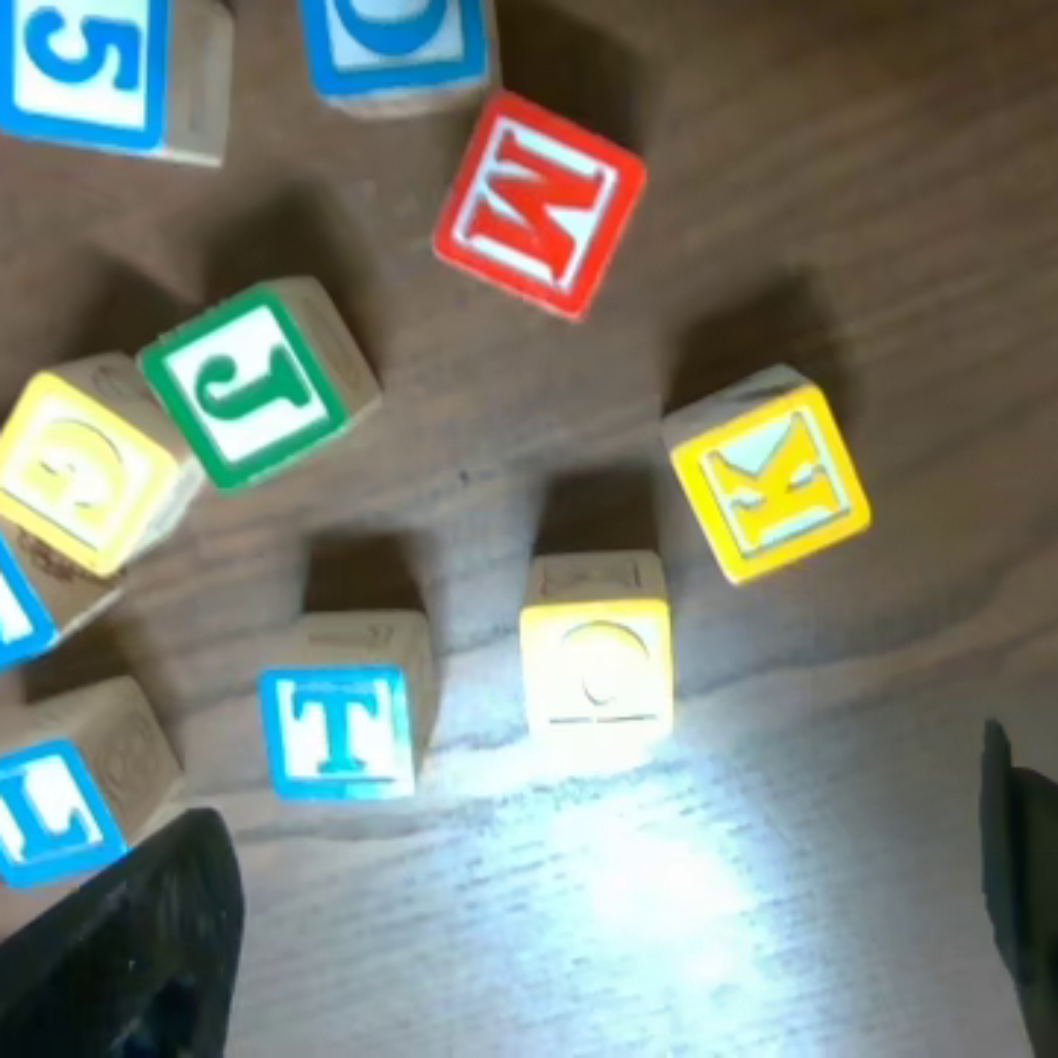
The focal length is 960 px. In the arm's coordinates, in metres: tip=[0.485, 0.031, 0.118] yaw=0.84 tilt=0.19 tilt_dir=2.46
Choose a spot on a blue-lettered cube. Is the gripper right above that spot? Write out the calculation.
Blue-lettered cube: at (351, 689)
Spot straight below the gripper: (594, 584)
Error right in the image ≈ -0.049 m
Error up in the image ≈ -0.021 m
Image right, in the arm's axes = (cos(yaw), sin(yaw)) = (cos(0.84), sin(0.84)) = (0.667, 0.745)
Image up, in the arm's axes = (-sin(yaw), cos(yaw)) = (-0.745, 0.667)
Move = error right · image right + error up · image up = -0.049 · (0.667, 0.745) + (-0.021) · (-0.745, 0.667) = (-0.017, -0.051) m
Target = tip + move = (0.485, 0.031) + (-0.017, -0.051) = (0.468, -0.020) m
Length of the move = √((-0.017)² + (-0.051)²) = 0.054 m
Lined up (within 0.02 m)? 0.054 ≥ 0.02, so no
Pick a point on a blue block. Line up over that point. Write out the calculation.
Blue block: at (30, 803)
Spot straight below the gripper: (594, 584)
Error right in the image ≈ -0.120 m
Error up in the image ≈ -0.049 m
Image right, in the arm's axes = (cos(yaw), sin(yaw)) = (cos(0.84), sin(0.84)) = (0.667, 0.745)
Image up, in the arm's axes = (-sin(yaw), cos(yaw)) = (-0.745, 0.667)
Move = error right · image right + error up · image up = -0.120 · (0.667, 0.745) + (-0.049) · (-0.745, 0.667) = (-0.044, -0.122) m
Target = tip + move = (0.485, 0.031) + (-0.044, -0.122) = (0.441, -0.091) m
Length of the move = √((-0.044)² + (-0.122)²) = 0.130 m
Lined up already (within 0.02 m)? 0.130 ≥ 0.02, so no
